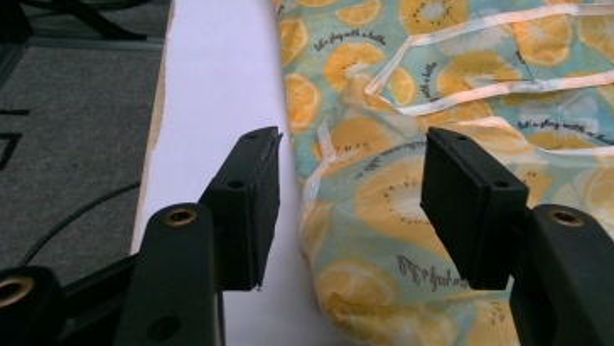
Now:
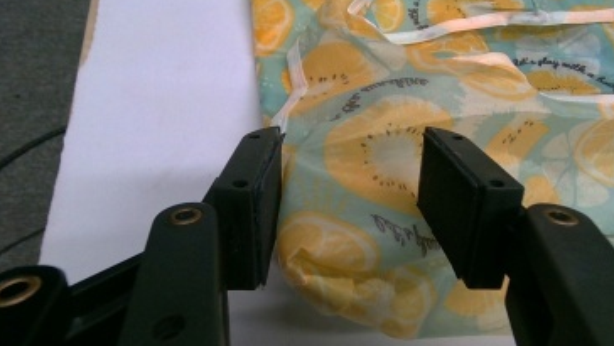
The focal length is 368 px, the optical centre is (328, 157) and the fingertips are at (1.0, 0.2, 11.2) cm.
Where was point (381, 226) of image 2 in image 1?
[404, 268]
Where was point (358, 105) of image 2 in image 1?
[378, 165]
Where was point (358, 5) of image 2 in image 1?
[374, 86]
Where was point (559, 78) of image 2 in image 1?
[560, 138]
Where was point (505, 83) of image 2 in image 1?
[504, 140]
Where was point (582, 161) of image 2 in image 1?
[594, 209]
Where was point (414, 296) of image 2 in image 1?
[437, 332]
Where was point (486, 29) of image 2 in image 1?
[490, 98]
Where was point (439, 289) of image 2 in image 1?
[460, 327]
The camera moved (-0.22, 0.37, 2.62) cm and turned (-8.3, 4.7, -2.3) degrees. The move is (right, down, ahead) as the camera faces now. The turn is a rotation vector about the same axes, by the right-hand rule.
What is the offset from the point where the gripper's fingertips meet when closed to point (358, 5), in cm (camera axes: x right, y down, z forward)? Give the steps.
Same point in image 1: (374, 86)
Lens distortion: small
Corrected for the turn = (374, 86) rotated by (8.3, -4.7, 2.3) degrees = (349, 31)
Disparity in y = 31 - 5 = 26 px
Pixels from centre = 31 - 157 = -126 px
Depth = (focal length · move down - pixels from centre · move ahead) / disparity = (368 · 0.37 - (-126) · 2.62) / 26 = (136.16 - (-330.12)) / 26 = 466.28 / 26 = 17.9 cm
Right of the camera = (x - centre x) · depth / focal length = (358 - 328) · 17.9 / 368 = 1.5 cm
Down from the camera = (y - centre y) · depth / focal length = (5 - 157) · 17.9 / 368 = -7.4 cm
Offset = (right, down, depth) - fingertips = (1.5, -7.4, 17.9) - (1.0, 0.2, 11.2) = (0.5, -7.6, 6.7) cm
Would closing now pinch that exact spot? no
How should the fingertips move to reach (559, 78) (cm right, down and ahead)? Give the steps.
Same point in image 1: (560, 138)
Lens distortion: small
Corrected for the turn = (560, 138) rotated by (8.3, -4.7, 2.3) degrees = (525, 94)
Disparity in x = 525 - 559 = -34 px
Pixels from centre = 525 - 328 = 197 px
Depth = (focal length · move right - pixels from centre · move ahead) / disparity = (368 · (-0.22) - 197 · 2.62) / (-34) = (-80.96 - 516.14) / (-34) = -597.1 / (-34) = 17.6 cm
Right of the camera ≈ 11.2 cm
Down from the camera ≈ -3.8 cm
Offset = (right, down, depth) - fingertips = (11.2, -3.8, 17.6) - (1.0, 0.2, 11.2) = (10.2, -4.0, 6.4) cm
Would closing now pinch that exact spot? no
